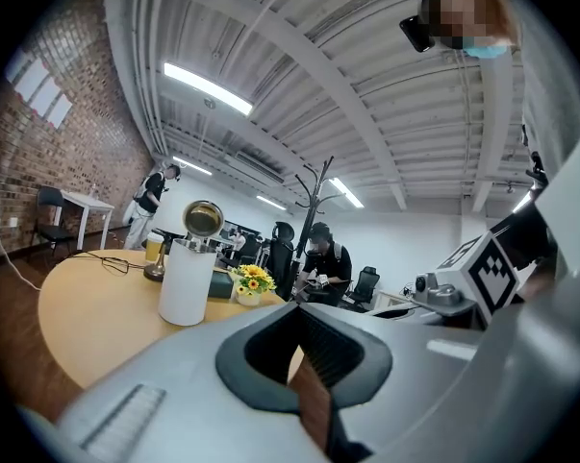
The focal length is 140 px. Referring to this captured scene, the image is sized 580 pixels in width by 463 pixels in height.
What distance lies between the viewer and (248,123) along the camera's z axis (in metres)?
2.198

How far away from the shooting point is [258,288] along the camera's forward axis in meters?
0.575

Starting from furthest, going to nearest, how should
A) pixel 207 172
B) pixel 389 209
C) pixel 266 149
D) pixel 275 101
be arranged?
1. pixel 207 172
2. pixel 389 209
3. pixel 266 149
4. pixel 275 101

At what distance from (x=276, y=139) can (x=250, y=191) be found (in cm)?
289.5

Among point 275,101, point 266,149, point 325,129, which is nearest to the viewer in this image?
point 275,101

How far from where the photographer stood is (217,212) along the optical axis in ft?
1.424

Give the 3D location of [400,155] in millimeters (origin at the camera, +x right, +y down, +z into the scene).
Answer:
(1832, -1281, 1892)

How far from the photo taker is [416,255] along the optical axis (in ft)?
8.358

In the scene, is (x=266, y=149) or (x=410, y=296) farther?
(x=266, y=149)

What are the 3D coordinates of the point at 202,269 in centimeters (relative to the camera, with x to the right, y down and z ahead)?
(-22.7, 9.8, 34.0)

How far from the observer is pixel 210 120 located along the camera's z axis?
2.355m

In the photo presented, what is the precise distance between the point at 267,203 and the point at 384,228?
395.4cm

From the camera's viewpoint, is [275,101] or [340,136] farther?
[340,136]

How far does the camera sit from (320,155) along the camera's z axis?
271.3 centimetres

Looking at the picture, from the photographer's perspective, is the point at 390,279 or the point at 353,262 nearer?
the point at 390,279

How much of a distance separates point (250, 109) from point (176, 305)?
1.910 metres

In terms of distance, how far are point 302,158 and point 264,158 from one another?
0.989 meters

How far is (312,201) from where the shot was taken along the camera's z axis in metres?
0.998

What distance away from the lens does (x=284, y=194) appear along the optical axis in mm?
4761

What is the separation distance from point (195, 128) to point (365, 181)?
415.9cm

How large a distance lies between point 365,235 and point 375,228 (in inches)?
13.35

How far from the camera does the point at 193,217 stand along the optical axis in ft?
1.331

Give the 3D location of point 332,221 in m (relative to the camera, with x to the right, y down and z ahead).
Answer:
(1.316, -0.315, 4.404)
